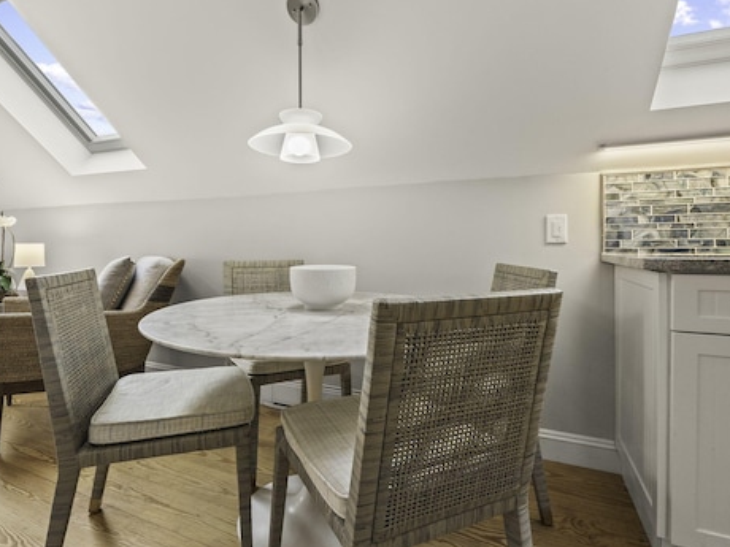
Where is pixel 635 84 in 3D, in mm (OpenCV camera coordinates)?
(976, -690, 1719)

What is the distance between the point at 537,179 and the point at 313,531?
1647mm

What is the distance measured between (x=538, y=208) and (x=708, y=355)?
0.96 meters

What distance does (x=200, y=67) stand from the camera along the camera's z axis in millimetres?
2097

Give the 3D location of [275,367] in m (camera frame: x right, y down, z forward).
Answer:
(-0.36, 0.37, 1.83)

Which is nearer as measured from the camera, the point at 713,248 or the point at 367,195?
the point at 713,248

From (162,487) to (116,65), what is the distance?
196cm

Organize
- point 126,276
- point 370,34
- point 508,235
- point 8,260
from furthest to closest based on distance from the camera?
1. point 8,260
2. point 126,276
3. point 508,235
4. point 370,34

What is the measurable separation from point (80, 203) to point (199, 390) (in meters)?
2.73

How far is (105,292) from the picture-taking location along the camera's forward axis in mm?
2524

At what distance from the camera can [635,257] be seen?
1.43 metres

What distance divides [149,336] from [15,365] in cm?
140

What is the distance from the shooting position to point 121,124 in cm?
253

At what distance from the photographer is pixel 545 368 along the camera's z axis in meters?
0.99

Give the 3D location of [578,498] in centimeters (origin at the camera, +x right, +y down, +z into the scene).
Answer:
(79, 83, 184)

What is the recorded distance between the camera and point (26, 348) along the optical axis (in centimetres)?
208

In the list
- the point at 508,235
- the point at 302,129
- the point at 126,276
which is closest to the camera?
the point at 302,129

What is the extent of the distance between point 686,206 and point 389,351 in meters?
1.69

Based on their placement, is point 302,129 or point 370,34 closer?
point 302,129

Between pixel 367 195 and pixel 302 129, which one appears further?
pixel 367 195

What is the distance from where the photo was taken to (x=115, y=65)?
2191 millimetres

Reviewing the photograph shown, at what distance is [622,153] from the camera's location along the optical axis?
1.93m

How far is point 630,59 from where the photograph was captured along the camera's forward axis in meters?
1.66
